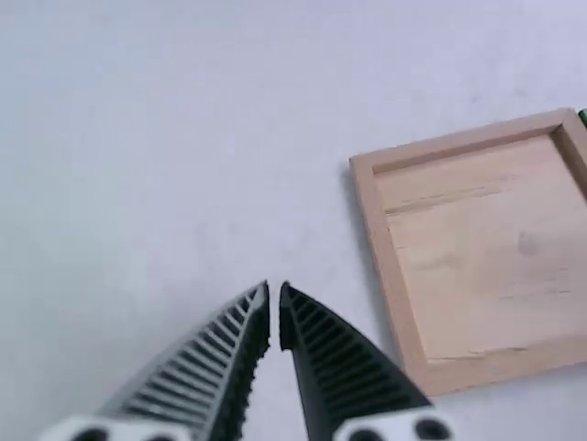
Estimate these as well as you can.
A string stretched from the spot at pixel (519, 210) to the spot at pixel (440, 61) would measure 9.5 centimetres.
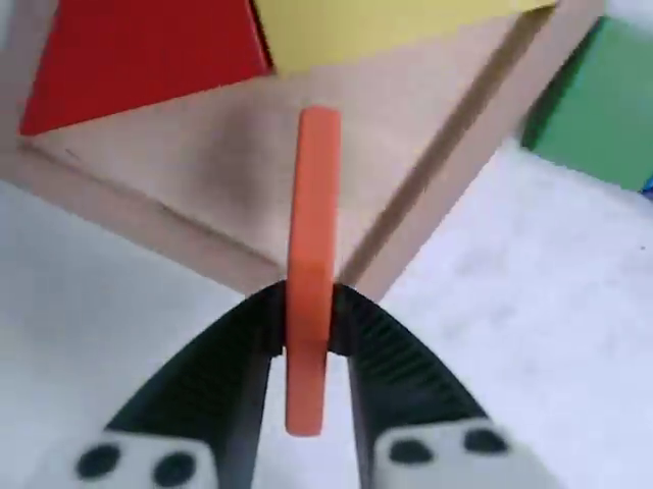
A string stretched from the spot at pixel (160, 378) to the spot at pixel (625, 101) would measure 14.5 centimetres.
